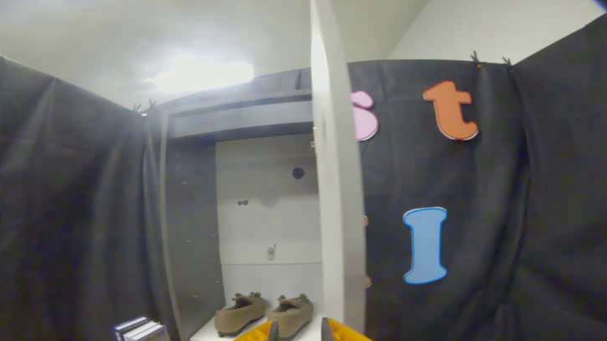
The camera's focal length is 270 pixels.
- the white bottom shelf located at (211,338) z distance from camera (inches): 19.0
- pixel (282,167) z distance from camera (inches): 32.7
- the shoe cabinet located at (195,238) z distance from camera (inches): 24.9
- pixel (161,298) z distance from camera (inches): 37.0
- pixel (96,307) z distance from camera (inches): 26.5
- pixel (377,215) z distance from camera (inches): 33.9
